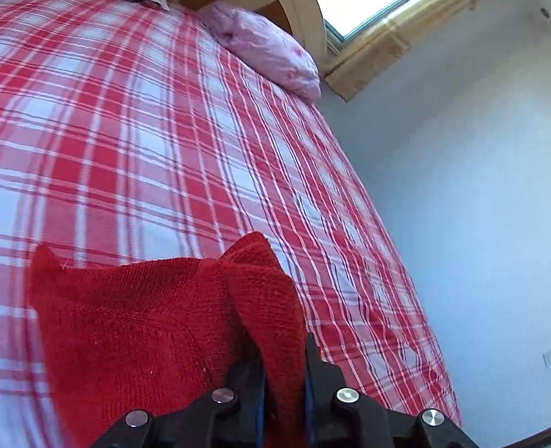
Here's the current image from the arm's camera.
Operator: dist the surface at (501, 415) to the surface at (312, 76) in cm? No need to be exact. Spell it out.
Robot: One hundred ninety-seven centimetres
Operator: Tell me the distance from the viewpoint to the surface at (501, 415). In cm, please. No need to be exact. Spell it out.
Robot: Eighty-six centimetres
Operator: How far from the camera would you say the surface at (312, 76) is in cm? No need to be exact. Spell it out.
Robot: One hundred fourteen centimetres
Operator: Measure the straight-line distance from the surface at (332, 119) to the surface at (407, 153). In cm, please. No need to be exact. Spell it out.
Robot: Fifty-six centimetres
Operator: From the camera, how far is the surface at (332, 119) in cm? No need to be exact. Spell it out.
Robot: One hundred eighty-five centimetres
